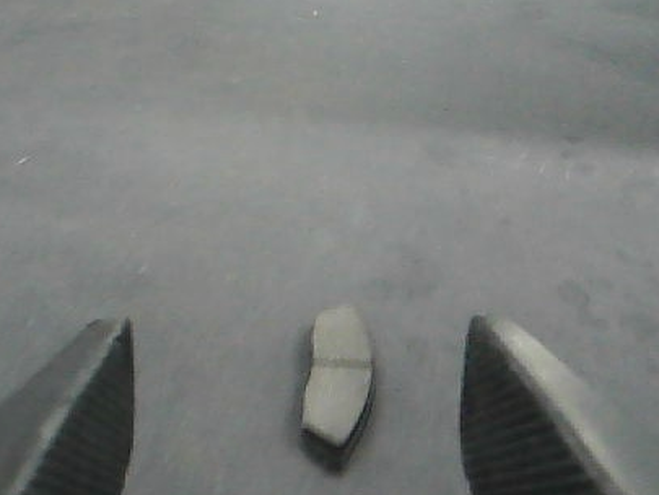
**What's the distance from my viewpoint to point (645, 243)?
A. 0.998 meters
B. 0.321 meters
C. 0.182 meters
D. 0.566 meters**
D.

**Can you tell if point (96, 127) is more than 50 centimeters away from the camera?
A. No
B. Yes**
B.

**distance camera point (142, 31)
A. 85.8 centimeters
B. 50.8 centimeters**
A.

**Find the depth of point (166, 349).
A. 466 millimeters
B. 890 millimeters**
A.

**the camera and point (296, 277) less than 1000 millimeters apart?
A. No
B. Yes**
B.

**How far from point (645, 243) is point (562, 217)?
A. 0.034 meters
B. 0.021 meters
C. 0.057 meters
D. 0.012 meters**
C.

